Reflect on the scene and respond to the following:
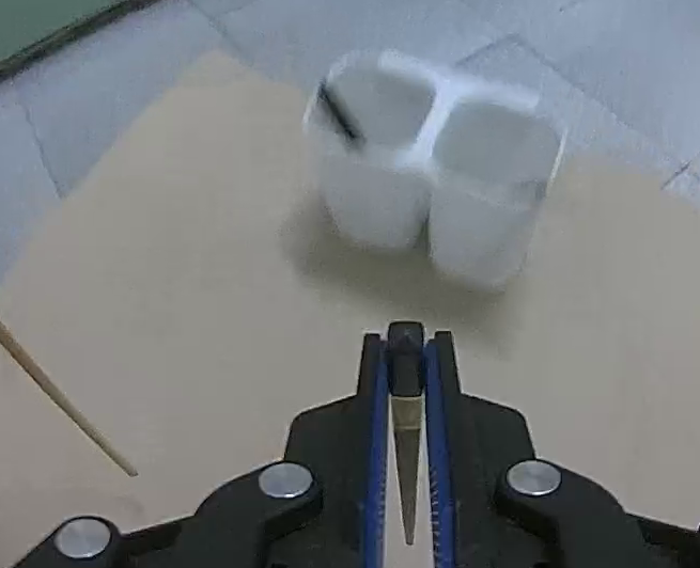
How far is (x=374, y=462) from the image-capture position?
3.69 inches

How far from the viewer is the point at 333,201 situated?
44.3 cm

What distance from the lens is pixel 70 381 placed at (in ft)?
1.451

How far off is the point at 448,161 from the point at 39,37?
54.40 inches

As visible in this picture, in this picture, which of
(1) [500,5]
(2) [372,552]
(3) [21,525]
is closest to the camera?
(2) [372,552]

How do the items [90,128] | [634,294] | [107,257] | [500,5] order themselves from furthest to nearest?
1. [500,5]
2. [90,128]
3. [107,257]
4. [634,294]

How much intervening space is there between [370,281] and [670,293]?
0.220 m

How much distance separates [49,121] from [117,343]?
106.2 centimetres

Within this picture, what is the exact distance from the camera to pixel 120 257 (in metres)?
0.493

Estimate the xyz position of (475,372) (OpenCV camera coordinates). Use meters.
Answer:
(0.081, 0.059, 0.426)

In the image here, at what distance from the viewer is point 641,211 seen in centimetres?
47.6

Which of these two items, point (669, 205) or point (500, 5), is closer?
point (669, 205)

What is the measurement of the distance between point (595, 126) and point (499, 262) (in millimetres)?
913

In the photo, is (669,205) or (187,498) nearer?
(187,498)

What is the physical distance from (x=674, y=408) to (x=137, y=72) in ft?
4.311

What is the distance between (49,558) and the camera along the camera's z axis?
70mm

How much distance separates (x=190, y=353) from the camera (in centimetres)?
44.8

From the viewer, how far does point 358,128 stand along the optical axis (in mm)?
401

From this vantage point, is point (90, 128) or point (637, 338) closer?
point (637, 338)

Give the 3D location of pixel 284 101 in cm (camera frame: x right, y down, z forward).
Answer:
(-5.9, -15.9, 56.3)

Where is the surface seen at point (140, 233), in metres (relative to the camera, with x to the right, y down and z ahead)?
(-0.167, -0.037, 0.504)

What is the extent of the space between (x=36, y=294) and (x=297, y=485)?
0.465 m

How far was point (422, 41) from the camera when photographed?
1352mm
